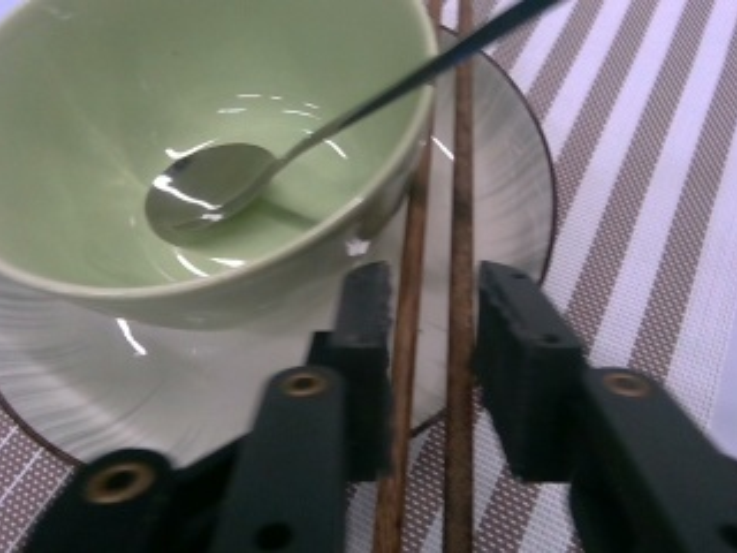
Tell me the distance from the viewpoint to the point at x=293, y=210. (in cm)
16.7
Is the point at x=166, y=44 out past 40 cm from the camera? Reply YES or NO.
NO.
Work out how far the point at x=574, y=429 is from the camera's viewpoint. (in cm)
7.2
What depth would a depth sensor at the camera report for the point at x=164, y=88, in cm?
17.2
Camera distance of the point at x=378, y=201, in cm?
10.5
